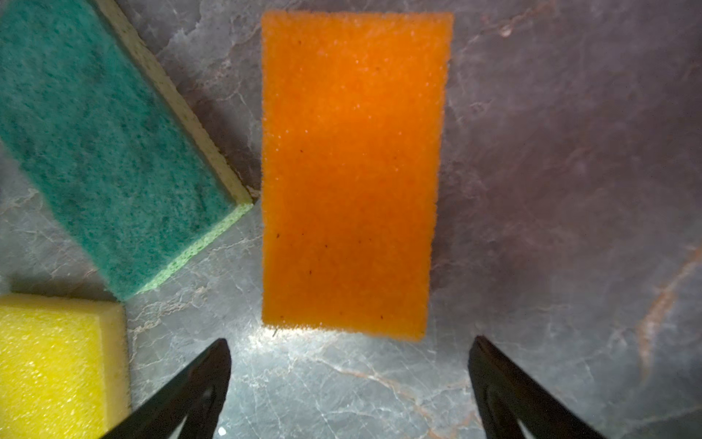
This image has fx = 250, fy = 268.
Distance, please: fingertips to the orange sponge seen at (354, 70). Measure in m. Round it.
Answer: 0.10 m
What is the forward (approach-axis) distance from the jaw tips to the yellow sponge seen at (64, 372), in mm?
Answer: 11 mm
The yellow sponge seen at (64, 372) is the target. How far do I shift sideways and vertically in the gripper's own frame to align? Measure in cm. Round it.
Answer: 13 cm left, then 3 cm down
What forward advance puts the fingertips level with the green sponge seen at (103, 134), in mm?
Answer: 42 mm
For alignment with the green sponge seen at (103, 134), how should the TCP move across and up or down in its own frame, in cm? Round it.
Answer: 10 cm left, then 7 cm up
